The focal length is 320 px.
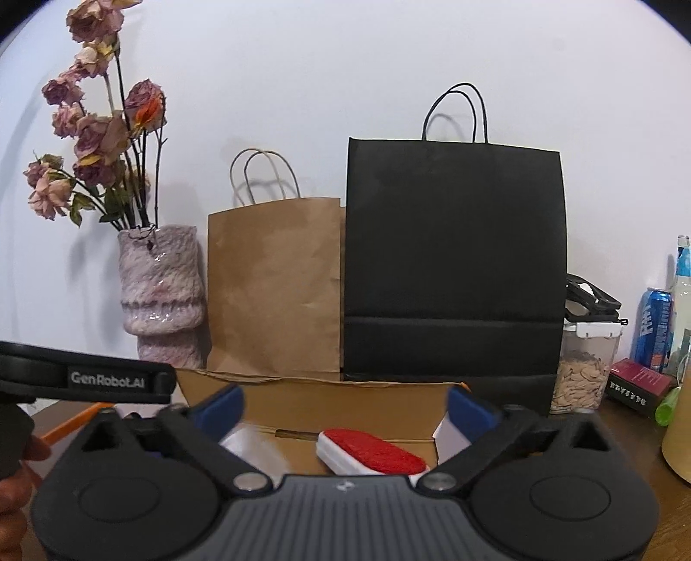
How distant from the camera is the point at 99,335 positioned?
0.544 m

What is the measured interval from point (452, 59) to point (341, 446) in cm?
53.2

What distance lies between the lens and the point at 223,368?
42.3 centimetres

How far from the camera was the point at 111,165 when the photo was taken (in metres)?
0.281

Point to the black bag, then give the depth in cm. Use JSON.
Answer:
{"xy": [454, 258], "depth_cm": 31.6}

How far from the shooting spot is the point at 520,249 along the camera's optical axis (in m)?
0.300

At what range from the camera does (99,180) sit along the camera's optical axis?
11.12 inches

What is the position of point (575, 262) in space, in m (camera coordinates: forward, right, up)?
(0.393, 0.346, 0.076)

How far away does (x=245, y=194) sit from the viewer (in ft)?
1.457

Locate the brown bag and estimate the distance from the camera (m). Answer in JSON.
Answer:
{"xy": [276, 284], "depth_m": 0.391}

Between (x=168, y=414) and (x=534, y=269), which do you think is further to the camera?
(x=534, y=269)

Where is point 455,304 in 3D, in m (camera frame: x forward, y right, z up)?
(0.321, 0.114, 0.008)

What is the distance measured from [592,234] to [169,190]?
694 mm

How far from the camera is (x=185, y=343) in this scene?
1.372 ft

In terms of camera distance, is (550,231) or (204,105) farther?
(204,105)

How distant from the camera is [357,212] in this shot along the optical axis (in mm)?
325

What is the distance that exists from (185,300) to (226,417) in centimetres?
33.9

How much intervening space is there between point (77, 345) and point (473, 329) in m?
0.817

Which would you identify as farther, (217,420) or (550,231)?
(550,231)
